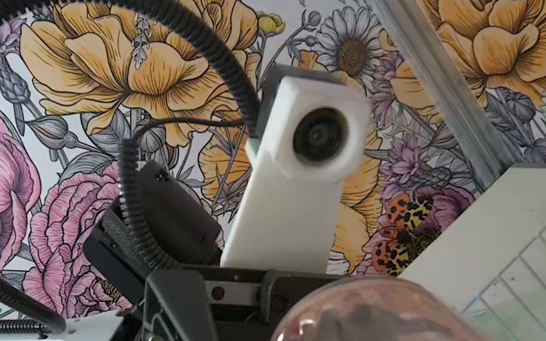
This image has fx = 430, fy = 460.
Relative to the camera, the spot at pixel 76,331 sits at a depth of twenty-nine centimetres.
Of the spot at pixel 130,237 and the spot at pixel 151,288, the one with the larger depth is the spot at pixel 130,237.
Of the two, the spot at pixel 311,155 and the spot at pixel 96,141, the one nearest the camera is the spot at pixel 311,155.
Between the spot at pixel 172,168 and the spot at pixel 200,296, the lens is nearest to the spot at pixel 200,296.
Taking depth into account, the spot at pixel 96,141 and the spot at pixel 311,155 are sixty centimetres apart.
